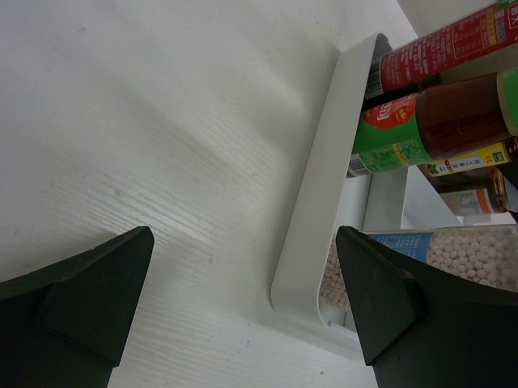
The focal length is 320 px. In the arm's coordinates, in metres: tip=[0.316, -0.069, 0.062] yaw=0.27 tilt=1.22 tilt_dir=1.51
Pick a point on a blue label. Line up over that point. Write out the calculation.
Blue label: at (410, 244)
Going straight down, the gripper lands at: (189, 240)
Offset right in the image ≈ 0.094 m
Offset up in the image ≈ -0.003 m
Image right, in the arm's axes = (cos(yaw), sin(yaw)) = (cos(0.27), sin(0.27)) = (0.964, 0.267)
Image up, in the arm's axes = (-sin(yaw), cos(yaw)) = (-0.267, 0.964)
Move = offset right × image right + offset up × image up = 0.094 × (0.964, 0.267) + (-0.003) × (-0.267, 0.964) = (0.091, 0.022) m
Target = tip + move = (0.316, -0.069) + (0.091, 0.022) = (0.407, -0.047) m
Distance to move = √(0.091² + 0.022²) = 0.094 m
Already lined up (within 0.02 m)? 0.094 ≥ 0.02, so no
